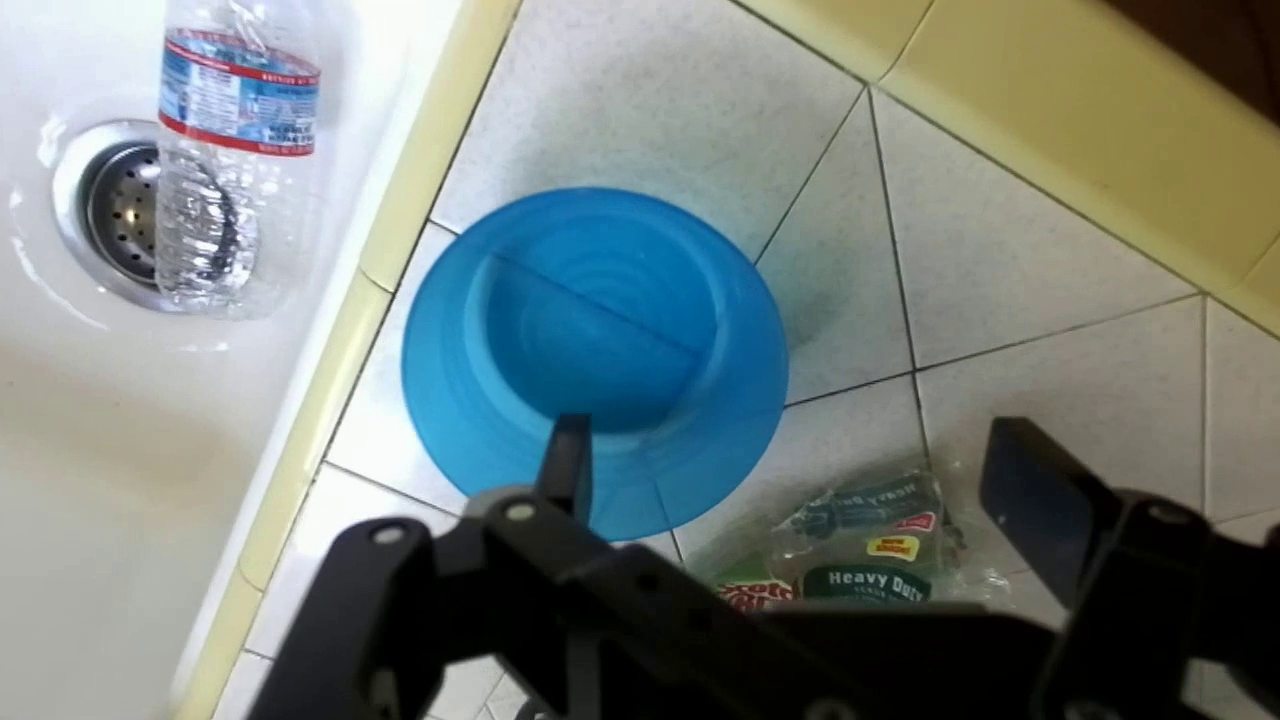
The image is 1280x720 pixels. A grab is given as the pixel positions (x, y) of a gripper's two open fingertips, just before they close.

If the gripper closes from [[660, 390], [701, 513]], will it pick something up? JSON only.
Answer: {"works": true}

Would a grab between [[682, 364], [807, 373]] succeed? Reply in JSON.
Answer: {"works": true}

